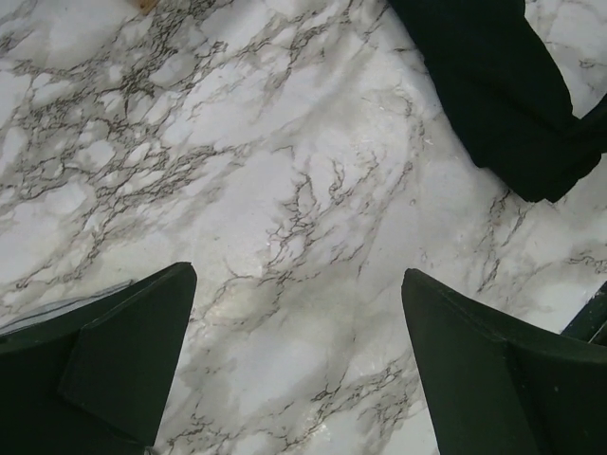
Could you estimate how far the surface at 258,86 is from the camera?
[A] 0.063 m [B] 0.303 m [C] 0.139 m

[B]

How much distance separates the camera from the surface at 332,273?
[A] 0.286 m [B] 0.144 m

[A]

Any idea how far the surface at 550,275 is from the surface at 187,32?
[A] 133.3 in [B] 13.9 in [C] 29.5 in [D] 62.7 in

[B]

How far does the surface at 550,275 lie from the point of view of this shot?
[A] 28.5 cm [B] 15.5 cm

[A]

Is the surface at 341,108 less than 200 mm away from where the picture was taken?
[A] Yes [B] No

[B]

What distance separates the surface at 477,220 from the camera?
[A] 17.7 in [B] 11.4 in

[B]

